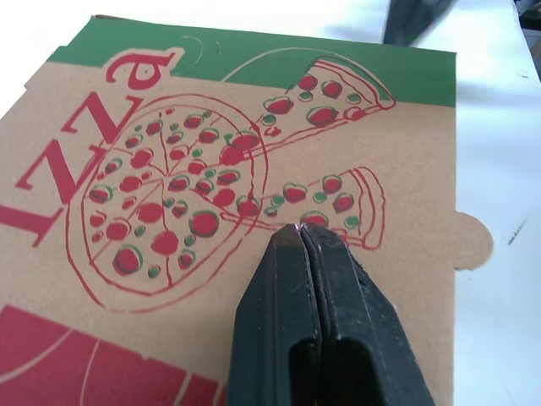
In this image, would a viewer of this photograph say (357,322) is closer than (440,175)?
Yes

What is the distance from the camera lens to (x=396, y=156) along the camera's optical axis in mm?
121

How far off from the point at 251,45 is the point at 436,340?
158mm

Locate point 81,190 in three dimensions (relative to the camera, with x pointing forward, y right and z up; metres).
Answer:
(0.133, -0.077, 0.005)

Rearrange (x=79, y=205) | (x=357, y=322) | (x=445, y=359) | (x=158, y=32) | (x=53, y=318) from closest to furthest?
(x=357, y=322) → (x=445, y=359) → (x=53, y=318) → (x=79, y=205) → (x=158, y=32)

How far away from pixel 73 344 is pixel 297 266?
0.07m

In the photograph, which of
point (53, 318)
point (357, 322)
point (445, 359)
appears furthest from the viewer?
point (53, 318)

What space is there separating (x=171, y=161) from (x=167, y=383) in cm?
8.2

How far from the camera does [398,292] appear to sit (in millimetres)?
93

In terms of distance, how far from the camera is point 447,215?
10.5 cm

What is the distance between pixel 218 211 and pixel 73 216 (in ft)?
0.19

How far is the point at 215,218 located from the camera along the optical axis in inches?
4.59

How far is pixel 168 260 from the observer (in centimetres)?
10.9

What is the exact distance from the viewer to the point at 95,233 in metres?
0.12

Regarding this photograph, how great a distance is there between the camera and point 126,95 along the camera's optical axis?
0.17 m

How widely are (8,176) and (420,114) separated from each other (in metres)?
0.18

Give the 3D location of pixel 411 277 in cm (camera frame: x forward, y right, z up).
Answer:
(9.5, 4.0, -2.1)

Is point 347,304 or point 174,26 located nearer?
point 347,304

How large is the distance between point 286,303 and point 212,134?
0.316 feet

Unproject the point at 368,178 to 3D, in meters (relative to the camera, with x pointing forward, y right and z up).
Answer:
(0.117, 0.034, 0.008)

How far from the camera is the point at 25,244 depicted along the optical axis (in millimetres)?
120

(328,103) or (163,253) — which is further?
(328,103)

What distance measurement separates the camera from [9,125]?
0.16 m
